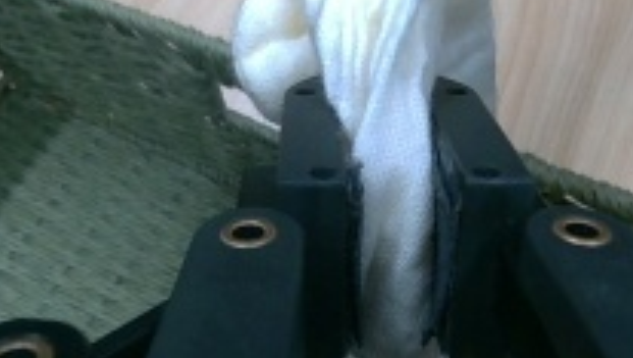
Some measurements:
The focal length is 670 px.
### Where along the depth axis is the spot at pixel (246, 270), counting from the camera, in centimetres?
7.0 centimetres.

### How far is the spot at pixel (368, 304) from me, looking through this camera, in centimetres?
9.5 centimetres.

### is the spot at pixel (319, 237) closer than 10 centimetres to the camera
Yes.

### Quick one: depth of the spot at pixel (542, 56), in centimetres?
32.9 centimetres.

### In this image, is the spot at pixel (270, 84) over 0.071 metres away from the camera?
Yes.

